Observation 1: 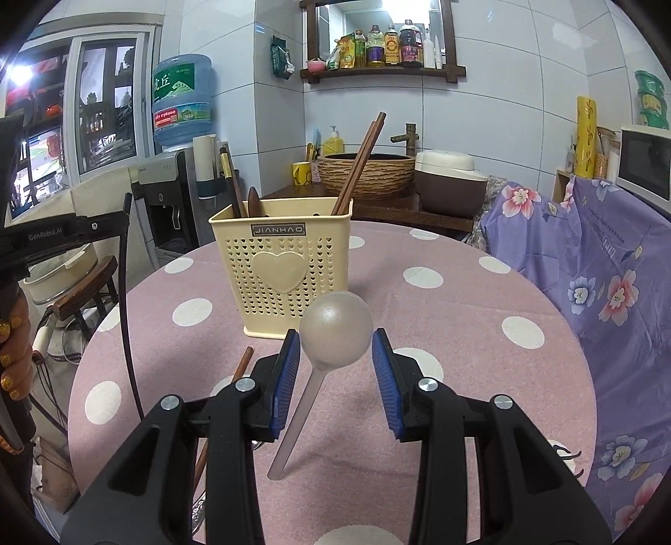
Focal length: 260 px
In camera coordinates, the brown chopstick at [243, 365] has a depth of 25.9 centimeters.
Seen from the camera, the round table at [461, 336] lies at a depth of 29.2 centimeters.
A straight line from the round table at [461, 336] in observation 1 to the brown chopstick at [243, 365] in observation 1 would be 26.4 centimeters long.
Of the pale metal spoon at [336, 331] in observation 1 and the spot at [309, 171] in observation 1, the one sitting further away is the spot at [309, 171] in observation 1.
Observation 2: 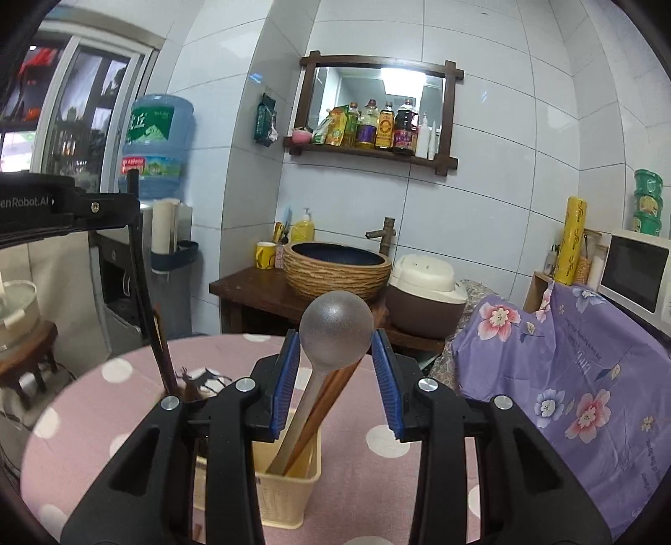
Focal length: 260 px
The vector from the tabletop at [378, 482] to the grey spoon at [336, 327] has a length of 28.8 centimeters.
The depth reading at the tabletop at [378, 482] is 24.8 centimeters.
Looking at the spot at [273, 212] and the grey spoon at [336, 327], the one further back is the spot at [273, 212].
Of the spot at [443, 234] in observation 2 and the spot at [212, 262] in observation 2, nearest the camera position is the spot at [212, 262] in observation 2.
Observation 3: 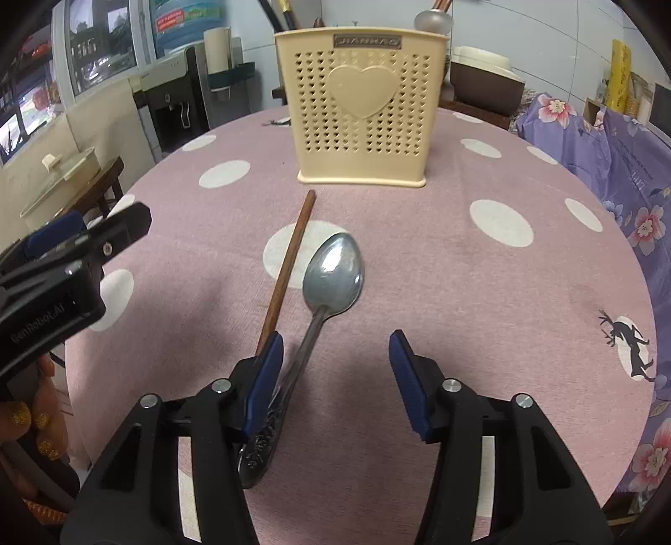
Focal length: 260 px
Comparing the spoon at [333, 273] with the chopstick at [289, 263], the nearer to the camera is the spoon.
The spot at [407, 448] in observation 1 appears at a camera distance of 17.6 centimeters.
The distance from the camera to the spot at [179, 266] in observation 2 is 74.5 centimeters.
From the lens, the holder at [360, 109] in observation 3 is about 18.7 centimeters away.
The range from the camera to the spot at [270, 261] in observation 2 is 108.0 centimeters.
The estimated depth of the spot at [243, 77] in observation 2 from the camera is 69.3 centimeters.
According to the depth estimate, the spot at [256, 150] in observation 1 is 90.1 centimeters from the camera.
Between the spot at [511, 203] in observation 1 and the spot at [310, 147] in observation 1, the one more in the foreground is the spot at [511, 203] in observation 1.
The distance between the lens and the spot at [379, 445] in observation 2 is 31.5 centimeters.
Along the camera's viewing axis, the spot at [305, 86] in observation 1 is 105.8 centimeters out.
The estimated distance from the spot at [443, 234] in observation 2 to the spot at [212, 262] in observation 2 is 93.7 centimeters.
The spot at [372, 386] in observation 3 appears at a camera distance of 12.3 centimeters.
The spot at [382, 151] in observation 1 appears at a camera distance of 111.2 centimeters.
